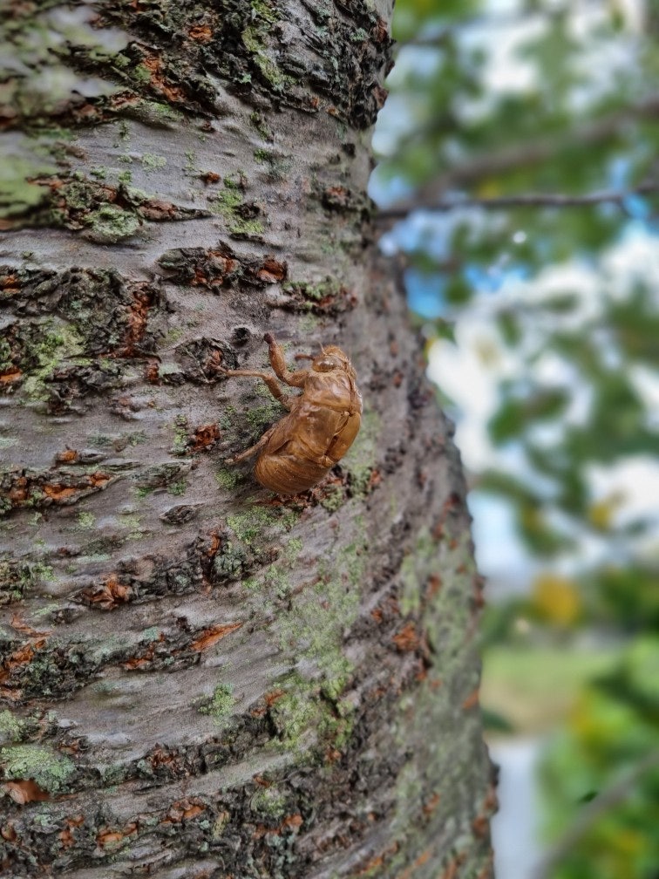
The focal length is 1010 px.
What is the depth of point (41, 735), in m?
0.184
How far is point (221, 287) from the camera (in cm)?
18.8
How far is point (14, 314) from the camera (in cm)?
18.1
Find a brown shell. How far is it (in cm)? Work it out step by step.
Position in the image: (312, 433)
Edges: (271, 489), (352, 370)
Size in the image = √((352 − 271)² + (489 − 370)²) = 144 px
Real size ≈ 2.7 cm
Distance = focal length × real size ÷ size in the image = 1010 × 2.7 ÷ 144 = 18.9 cm
